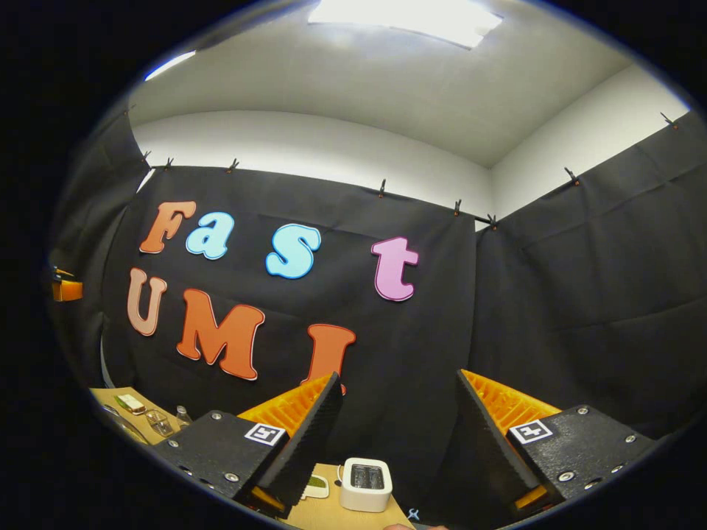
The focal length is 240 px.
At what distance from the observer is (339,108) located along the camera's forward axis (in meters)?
1.541

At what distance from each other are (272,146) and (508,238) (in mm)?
1741

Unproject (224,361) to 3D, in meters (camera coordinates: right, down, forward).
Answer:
(-0.462, 0.361, 0.665)

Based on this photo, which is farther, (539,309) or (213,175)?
(213,175)

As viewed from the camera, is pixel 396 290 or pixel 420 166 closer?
pixel 396 290

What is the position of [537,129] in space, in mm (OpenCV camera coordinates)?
(1236, -1139, 1017)

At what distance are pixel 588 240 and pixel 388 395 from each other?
32.47 inches

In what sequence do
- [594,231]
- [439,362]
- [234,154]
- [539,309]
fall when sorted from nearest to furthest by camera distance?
[594,231]
[539,309]
[439,362]
[234,154]

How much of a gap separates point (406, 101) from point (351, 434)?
85.92 inches

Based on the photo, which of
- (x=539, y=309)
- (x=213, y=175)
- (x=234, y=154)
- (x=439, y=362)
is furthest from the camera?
(x=234, y=154)

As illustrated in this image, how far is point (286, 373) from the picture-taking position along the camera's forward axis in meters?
0.685

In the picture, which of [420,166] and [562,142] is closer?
[562,142]

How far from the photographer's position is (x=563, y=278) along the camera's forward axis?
0.464m

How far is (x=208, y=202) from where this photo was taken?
0.943m

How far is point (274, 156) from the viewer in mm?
1531

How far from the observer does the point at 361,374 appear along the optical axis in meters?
0.696

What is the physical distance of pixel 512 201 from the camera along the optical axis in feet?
4.199

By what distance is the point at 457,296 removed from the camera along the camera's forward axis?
79.8 cm

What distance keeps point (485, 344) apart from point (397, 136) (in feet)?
6.044

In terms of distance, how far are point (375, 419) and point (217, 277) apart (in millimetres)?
779

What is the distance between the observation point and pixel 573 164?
72.2 cm

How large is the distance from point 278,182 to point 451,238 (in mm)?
804

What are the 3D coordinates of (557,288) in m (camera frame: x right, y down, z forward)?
(0.570, 0.075, 0.476)
